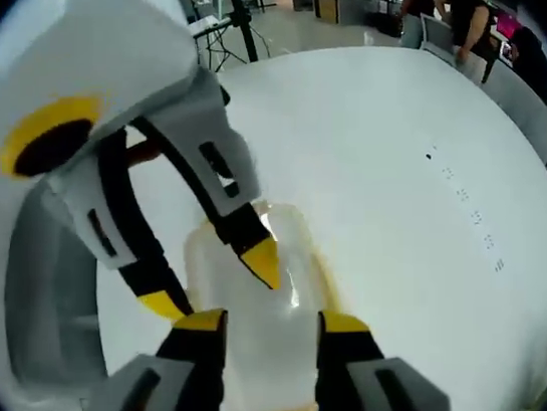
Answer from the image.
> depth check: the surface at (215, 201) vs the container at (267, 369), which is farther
the container at (267, 369)
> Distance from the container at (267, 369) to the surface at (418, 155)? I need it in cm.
I'd say 35.3cm.
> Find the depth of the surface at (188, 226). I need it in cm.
26.8cm from the camera.
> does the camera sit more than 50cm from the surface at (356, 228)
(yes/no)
no
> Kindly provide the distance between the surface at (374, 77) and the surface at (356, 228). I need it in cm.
roughly 39.9cm
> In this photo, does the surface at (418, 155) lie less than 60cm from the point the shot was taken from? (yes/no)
yes
